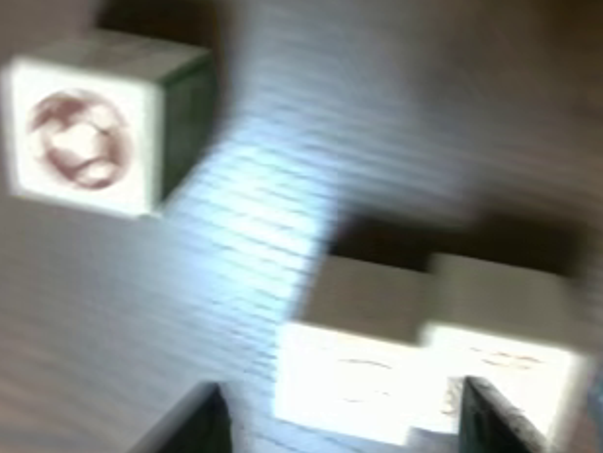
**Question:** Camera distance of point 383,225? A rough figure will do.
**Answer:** 0.15 metres

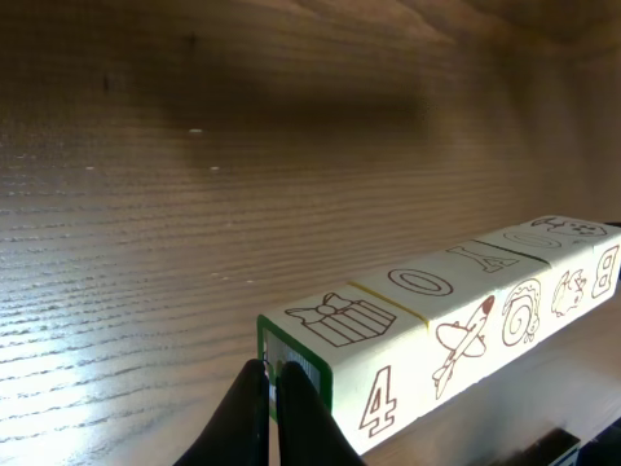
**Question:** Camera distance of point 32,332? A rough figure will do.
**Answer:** 0.15 metres

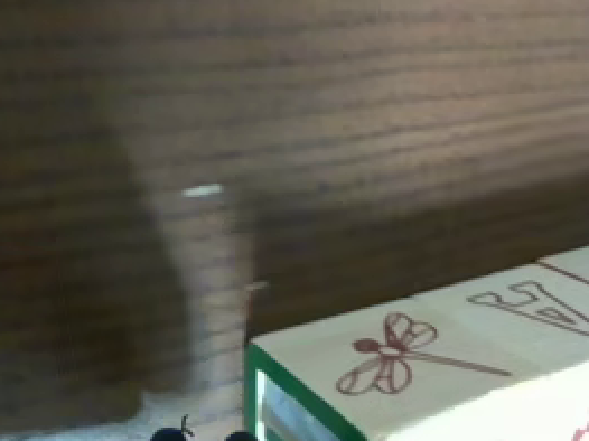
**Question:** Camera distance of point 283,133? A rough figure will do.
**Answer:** 0.10 metres

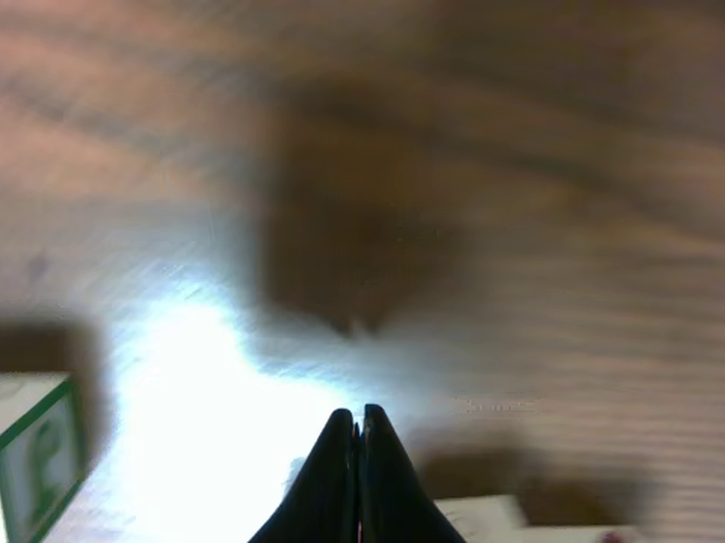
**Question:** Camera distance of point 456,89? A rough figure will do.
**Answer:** 0.11 metres

